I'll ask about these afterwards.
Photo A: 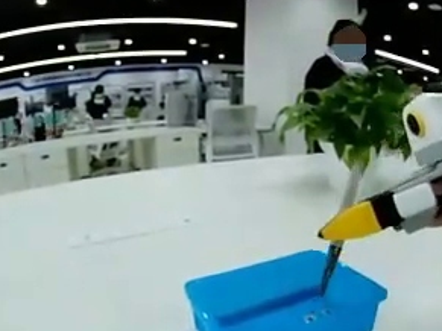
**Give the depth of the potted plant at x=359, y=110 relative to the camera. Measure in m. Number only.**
0.68

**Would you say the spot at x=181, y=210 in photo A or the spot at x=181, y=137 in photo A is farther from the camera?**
spot at x=181, y=137 in photo A

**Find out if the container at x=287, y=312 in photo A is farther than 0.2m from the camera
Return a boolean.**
true

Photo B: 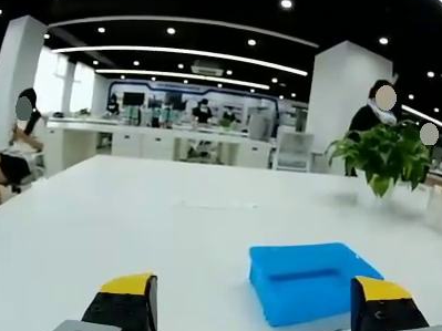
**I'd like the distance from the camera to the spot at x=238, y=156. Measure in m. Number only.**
2.90

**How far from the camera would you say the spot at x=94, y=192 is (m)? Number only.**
0.59

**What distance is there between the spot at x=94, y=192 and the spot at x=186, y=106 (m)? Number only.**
4.98

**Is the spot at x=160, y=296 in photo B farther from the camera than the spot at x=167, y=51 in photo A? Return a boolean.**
false

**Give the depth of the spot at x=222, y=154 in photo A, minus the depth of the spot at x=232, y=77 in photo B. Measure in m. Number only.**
-2.07

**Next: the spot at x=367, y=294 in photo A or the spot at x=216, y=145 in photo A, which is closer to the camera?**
spot at x=367, y=294 in photo A

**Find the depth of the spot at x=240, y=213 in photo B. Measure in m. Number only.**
0.59

